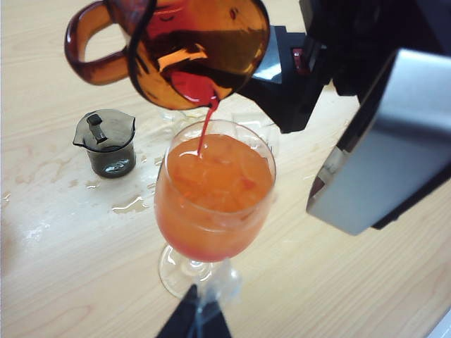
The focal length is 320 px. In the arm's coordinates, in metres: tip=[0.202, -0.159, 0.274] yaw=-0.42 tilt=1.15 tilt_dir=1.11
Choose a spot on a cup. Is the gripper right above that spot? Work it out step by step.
Cup: pixel (198, 49)
Spot straight below the gripper: below the picture
Offset right in the picture ≈ -0.010 m
Offset up in the picture ≈ 0.102 m
Picture right, in the arm's axes = (cos(yaw), sin(yaw)) = (cos(-0.42), sin(-0.42)) = (0.913, -0.408)
Picture up, in the arm's axes = (-sin(yaw), cos(yaw)) = (0.408, 0.913)
Move = offset right * picture right + offset up * picture up = -0.010 * (0.913, -0.408) + 0.102 * (0.408, 0.913) = (0.032, 0.097) m
Target = tip + move = (0.202, -0.159) + (0.032, 0.097) = (0.234, -0.062) m
Distance to move = sqrt(0.032^2 + 0.097^2) = 0.102 m
Lined up (within 0.02 m)? 0.102 >= 0.02, so no
